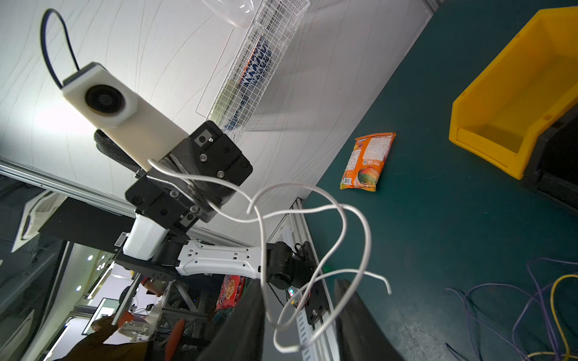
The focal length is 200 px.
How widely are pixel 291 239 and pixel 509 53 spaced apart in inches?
25.35

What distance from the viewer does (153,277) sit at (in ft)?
1.515

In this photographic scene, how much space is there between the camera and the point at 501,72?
295 millimetres

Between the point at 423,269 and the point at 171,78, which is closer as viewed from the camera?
the point at 423,269

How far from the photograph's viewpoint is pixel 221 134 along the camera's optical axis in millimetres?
187

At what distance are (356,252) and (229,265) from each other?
0.290m

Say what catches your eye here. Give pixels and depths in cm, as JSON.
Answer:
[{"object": "orange snack packet", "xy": [367, 161], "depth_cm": 51.9}]

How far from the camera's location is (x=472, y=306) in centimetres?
26.9

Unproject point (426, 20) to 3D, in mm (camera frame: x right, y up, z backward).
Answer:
(389, 435, -609)

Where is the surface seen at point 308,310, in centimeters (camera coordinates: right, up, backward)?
(2.9, -30.1, -48.5)

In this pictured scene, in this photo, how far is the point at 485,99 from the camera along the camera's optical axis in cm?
31.0

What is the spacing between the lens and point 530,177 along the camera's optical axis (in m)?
0.245

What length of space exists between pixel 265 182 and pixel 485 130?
609mm

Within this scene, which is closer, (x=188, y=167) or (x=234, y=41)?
(x=188, y=167)

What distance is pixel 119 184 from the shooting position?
679 millimetres

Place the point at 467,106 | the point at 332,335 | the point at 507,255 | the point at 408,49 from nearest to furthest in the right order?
1. the point at 507,255
2. the point at 467,106
3. the point at 332,335
4. the point at 408,49

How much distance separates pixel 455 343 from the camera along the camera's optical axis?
0.267 meters

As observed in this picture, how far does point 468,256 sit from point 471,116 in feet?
0.656
